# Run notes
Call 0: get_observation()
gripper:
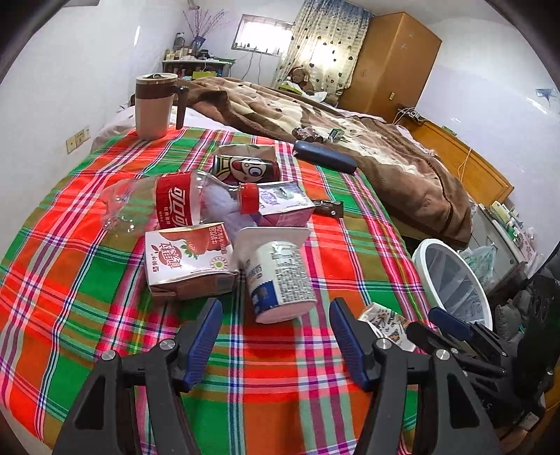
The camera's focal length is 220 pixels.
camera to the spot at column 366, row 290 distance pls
0.222 metres
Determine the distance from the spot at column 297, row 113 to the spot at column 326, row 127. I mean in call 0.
0.170 metres
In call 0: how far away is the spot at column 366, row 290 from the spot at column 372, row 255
0.061 metres
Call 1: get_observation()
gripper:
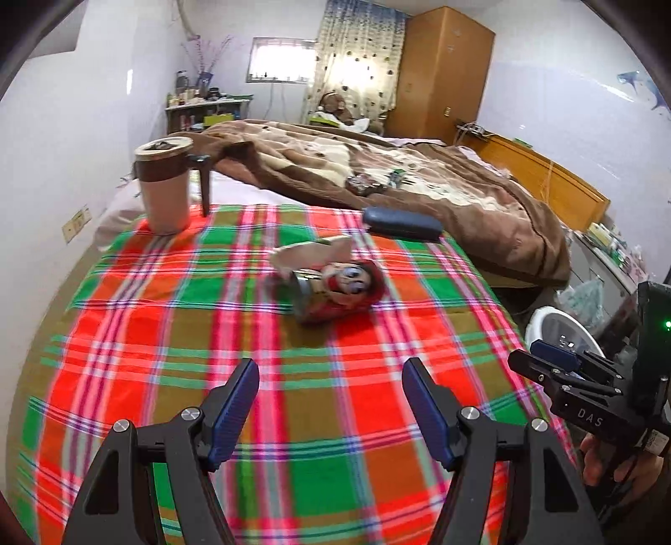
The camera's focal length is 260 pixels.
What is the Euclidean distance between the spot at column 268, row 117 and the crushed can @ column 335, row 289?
2.590 metres
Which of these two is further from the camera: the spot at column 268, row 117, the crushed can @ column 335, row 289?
The spot at column 268, row 117
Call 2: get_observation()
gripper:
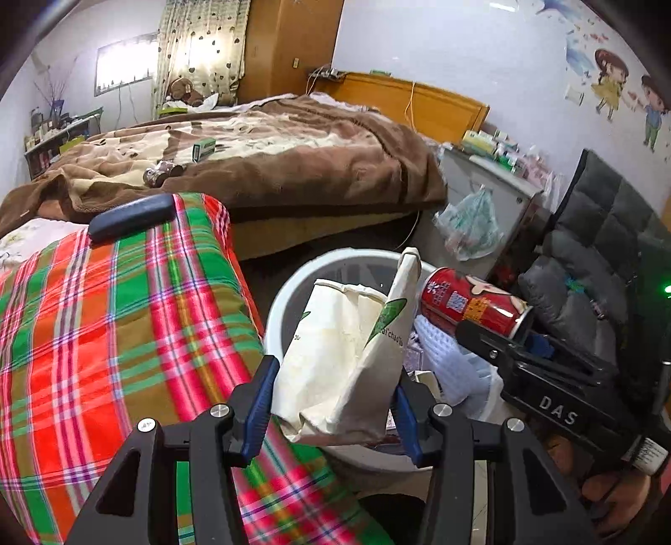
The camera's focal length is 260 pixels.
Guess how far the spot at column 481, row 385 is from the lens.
0.215 metres
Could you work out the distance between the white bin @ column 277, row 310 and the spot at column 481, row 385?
0.210 metres
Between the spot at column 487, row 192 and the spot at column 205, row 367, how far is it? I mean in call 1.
1.315 metres
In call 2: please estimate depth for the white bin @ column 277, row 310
0.216 metres
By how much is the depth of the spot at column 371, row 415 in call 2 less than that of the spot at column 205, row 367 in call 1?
0.107 metres
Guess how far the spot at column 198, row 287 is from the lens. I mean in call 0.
0.153 metres
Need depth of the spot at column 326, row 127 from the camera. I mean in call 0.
0.995 metres
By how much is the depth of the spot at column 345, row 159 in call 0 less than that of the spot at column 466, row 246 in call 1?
0.242 metres
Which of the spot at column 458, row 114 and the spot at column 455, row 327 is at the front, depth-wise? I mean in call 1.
The spot at column 455, row 327
